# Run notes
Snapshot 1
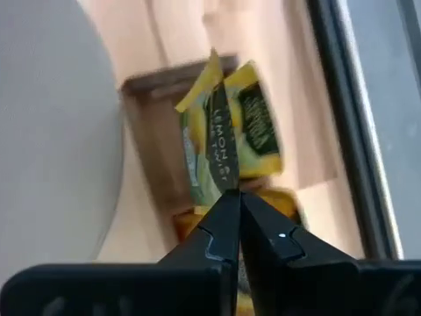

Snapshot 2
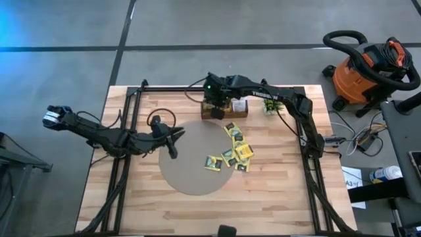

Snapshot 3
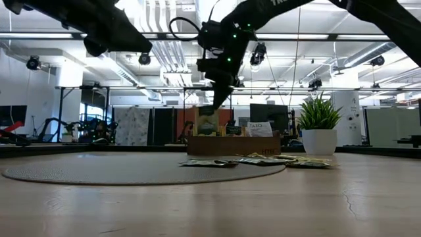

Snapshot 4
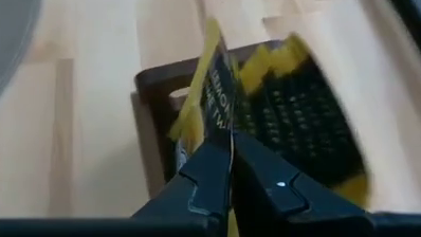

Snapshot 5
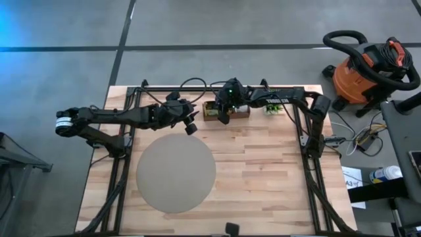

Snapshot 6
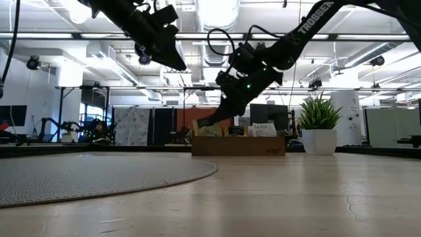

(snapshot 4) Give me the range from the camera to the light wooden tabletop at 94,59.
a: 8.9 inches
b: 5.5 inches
a: 8.9 inches
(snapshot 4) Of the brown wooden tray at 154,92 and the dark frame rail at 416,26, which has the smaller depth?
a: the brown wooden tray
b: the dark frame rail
a: the brown wooden tray
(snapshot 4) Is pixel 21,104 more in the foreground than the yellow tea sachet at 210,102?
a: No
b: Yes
a: No
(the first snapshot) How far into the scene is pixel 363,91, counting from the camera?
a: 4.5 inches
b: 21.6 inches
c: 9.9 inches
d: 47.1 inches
c: 9.9 inches
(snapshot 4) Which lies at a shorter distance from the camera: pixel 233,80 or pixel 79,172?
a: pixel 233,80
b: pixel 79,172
a: pixel 233,80
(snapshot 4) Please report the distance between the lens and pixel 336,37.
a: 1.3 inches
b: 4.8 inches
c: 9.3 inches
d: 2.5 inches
c: 9.3 inches
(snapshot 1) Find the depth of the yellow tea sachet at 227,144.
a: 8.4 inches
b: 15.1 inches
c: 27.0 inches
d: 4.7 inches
d: 4.7 inches
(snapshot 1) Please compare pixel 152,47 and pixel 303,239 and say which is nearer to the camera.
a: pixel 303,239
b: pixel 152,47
a: pixel 303,239
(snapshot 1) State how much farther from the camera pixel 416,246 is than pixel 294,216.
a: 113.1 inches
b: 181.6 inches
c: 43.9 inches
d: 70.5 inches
c: 43.9 inches
